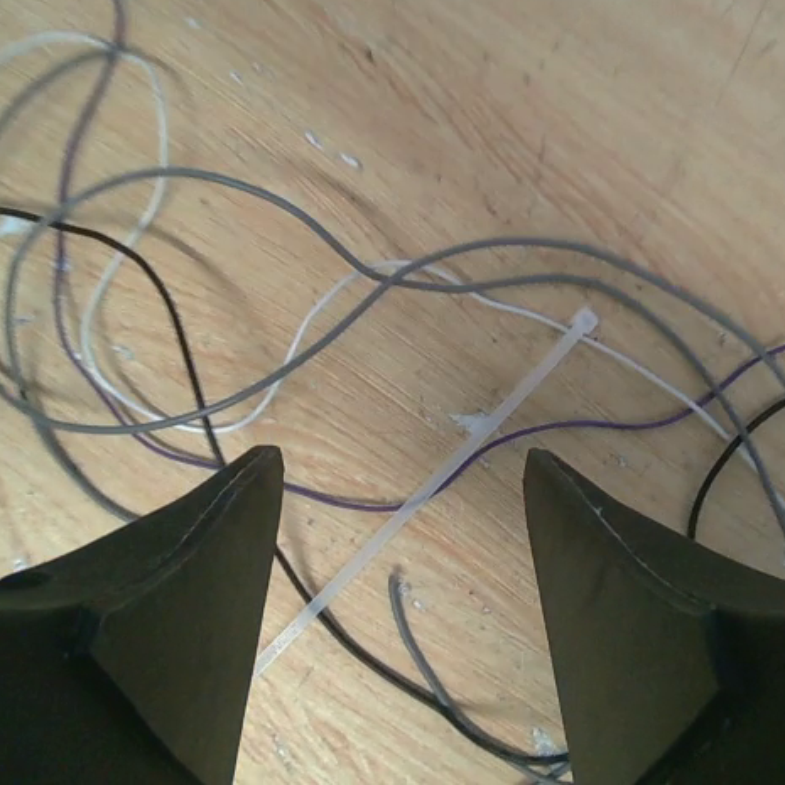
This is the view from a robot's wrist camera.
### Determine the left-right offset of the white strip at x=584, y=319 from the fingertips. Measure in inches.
right: 2.5 in

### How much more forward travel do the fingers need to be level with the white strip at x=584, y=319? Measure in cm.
9.0 cm

